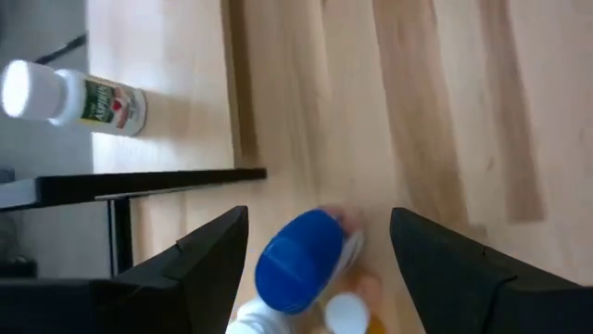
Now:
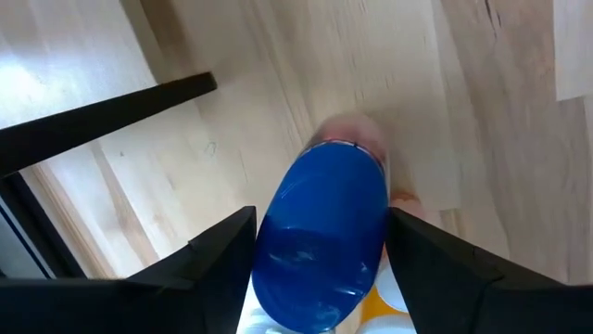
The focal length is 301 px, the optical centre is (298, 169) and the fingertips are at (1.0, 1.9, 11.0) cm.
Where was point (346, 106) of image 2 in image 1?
[340, 198]
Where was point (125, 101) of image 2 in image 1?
[210, 172]
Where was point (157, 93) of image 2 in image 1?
[230, 172]
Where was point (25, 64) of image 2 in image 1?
[172, 145]
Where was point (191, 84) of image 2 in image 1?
[252, 173]
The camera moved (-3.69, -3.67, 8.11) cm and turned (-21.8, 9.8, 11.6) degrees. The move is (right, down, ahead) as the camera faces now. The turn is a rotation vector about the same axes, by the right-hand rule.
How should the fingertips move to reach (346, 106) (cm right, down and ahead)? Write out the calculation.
Match in image 1: (340, 198)
Lens distortion: small
With the camera's turn undone = (340, 198) rotated by (21.8, -9.8, -11.6) degrees = (282, 78)
Shift in x = 282 - 346 = -64 px
Pixels from centre = 282 - 298 = -16 px
Depth = (focal length × move right - pixels from centre × move ahead) / shift = (301 × (-3.69) - (-16) × 8.11) / (-64) = (-1110.69 - (-129.76)) / (-64) = -980.93 / (-64) = 15.3 cm
Right of the camera = (x - centre x) × depth / focal length = (346 - 298) × 15.3 / 301 = 2.4 cm
Down from the camera = (y - centre y) × depth / focal length = (106 - 169) × 15.3 / 301 = -3.2 cm
From the fingertips = (right, down, depth) - fingertips = (2.4, -3.2, 15.3) - (1.0, 1.9, 11.0) = (1.4, -5.1, 4.3) cm
Between the fingers? no
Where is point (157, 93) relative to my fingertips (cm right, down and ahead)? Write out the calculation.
Match in image 1: (230, 172)
Lens distortion: small, but the point shifts too little to triangulate reliably
Estimated depth ≈ 12.6 cm
Right of the camera = (x - centre x) × depth / focal length = (157 - 298) × 12.6 / 301 = -5.9 cm
Down from the camera = (y - centre y) × depth / focal length = (93 - 169) × 12.6 / 301 = -3.2 cm
From the fingertips = (right, down, depth) - fingertips = (-5.9, -3.2, 12.6) - (1.0, 1.9, 11.0) = (-6.9, -5.1, 1.6) cm
Between the fingers? no
